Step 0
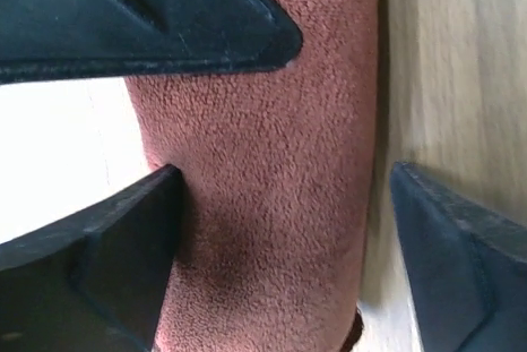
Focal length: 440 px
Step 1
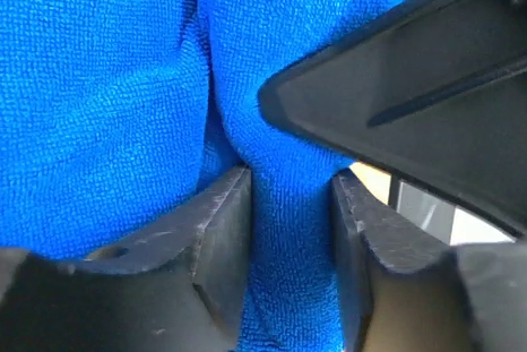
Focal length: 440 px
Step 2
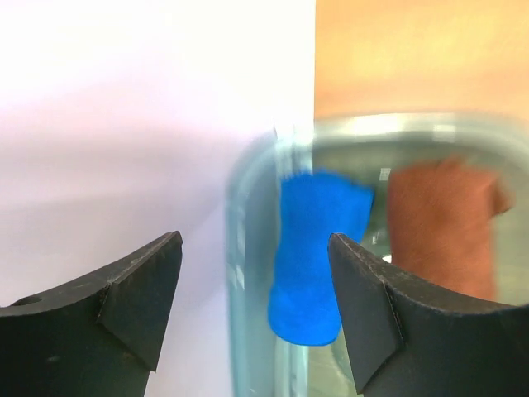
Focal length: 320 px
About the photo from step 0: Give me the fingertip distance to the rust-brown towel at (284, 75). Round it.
4cm
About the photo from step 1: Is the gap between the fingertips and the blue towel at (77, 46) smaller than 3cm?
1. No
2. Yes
1. No
